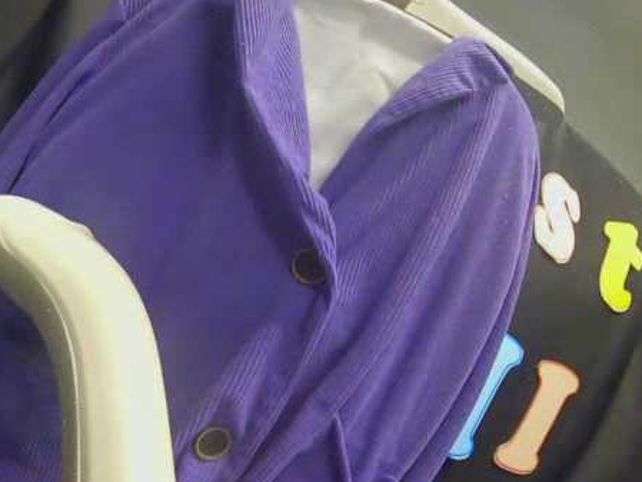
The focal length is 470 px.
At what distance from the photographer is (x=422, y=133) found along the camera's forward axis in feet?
0.940

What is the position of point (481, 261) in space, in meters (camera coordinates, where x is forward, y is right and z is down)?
(0.296, 0.107, 0.011)

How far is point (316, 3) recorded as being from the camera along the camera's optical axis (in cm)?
31.9

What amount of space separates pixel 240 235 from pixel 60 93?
5.28 inches

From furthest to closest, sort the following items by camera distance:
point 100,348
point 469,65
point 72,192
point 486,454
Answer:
point 486,454 → point 469,65 → point 72,192 → point 100,348

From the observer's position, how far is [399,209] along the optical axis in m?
0.269

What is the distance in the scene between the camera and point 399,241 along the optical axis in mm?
264

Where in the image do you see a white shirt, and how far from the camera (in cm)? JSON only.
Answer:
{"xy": [351, 76], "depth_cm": 30.5}

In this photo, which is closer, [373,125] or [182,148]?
[182,148]

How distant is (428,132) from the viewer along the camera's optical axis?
0.944 feet

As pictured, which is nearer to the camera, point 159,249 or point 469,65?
point 159,249

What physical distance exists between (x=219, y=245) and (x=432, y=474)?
0.237 m

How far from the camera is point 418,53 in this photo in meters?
0.327

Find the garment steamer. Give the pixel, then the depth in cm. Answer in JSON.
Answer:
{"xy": [107, 455], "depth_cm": 9.2}

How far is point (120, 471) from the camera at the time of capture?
0.296ft

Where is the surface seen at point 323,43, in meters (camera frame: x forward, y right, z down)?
(0.309, 0.016, -0.157)

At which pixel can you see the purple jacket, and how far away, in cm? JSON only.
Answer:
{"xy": [220, 283], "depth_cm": 23.0}

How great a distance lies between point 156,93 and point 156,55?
0.029 m

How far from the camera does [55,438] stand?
0.183 m
